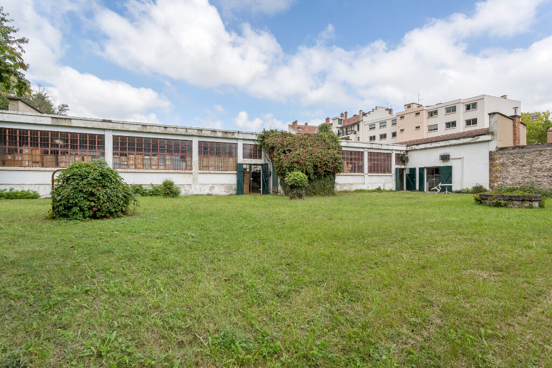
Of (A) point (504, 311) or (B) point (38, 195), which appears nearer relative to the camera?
(A) point (504, 311)

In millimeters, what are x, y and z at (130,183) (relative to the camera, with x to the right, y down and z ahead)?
(-8610, -48, 15938)

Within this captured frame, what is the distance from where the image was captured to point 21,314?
2590mm

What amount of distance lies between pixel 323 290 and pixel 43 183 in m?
17.2

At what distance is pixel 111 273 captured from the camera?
3.58 meters

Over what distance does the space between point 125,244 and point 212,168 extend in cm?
1365

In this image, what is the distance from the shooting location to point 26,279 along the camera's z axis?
3.36m

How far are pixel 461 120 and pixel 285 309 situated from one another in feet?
136

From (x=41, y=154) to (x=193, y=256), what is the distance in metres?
15.6

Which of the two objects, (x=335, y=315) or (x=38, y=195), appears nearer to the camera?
(x=335, y=315)

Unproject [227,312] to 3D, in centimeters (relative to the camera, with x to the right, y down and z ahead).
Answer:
(-48, 127, 267)

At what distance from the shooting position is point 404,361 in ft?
6.68

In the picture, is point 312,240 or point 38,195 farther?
point 38,195

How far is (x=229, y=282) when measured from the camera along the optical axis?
3307 mm

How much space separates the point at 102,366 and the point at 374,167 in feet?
78.9

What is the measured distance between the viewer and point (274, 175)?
19156 millimetres

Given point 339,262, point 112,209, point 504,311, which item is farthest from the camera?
point 112,209

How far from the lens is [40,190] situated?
46.9ft

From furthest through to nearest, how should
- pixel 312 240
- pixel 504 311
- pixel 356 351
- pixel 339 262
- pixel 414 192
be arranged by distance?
pixel 414 192
pixel 312 240
pixel 339 262
pixel 504 311
pixel 356 351

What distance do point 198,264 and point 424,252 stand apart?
3.51 m

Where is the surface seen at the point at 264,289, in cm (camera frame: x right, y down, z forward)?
(-13, 122, 312)

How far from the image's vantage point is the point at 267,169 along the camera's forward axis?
1917cm

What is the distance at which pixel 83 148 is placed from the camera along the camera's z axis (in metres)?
15.3
